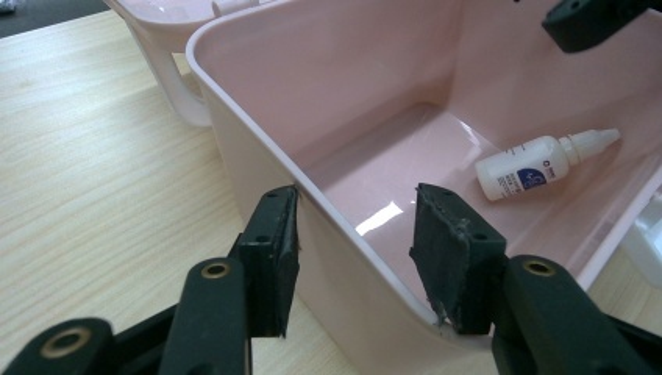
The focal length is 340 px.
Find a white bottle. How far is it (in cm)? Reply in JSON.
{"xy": [531, 164], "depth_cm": 22.4}
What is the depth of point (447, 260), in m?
0.077
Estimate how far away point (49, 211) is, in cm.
22.2
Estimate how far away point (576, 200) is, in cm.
23.8
